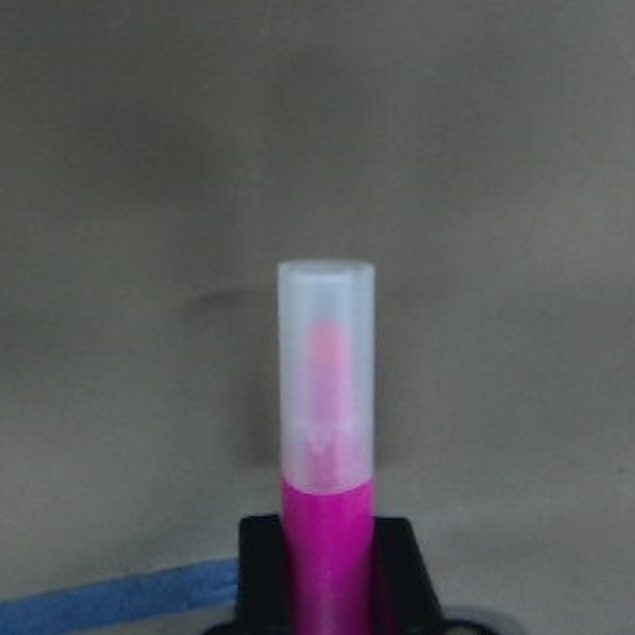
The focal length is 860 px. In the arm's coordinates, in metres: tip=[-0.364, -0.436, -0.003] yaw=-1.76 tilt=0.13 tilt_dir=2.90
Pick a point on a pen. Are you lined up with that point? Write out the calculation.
Pen: pixel (323, 296)
Going straight down, the gripper lands at: (324, 569)
Offset right in the image: about 0.000 m
Offset up in the image: about 0.055 m
Image right, in the arm's axes = (cos(yaw), sin(yaw)) = (cos(-1.76), sin(-1.76)) = (-0.188, -0.982)
Image up, in the arm's axes = (-sin(yaw), cos(yaw)) = (0.982, -0.188)
Move = offset right * image right + offset up * image up = 0.000 * (-0.188, -0.982) + 0.055 * (0.982, -0.188) = (0.054, -0.010) m
New position = tip + move = (-0.364, -0.436) + (0.054, -0.010) = (-0.310, -0.446) m
Length of the move = sqrt(0.054^2 + (-0.010)^2) = 0.055 m
Lined up (within 0.02 m)? 0.055 >= 0.02, so no
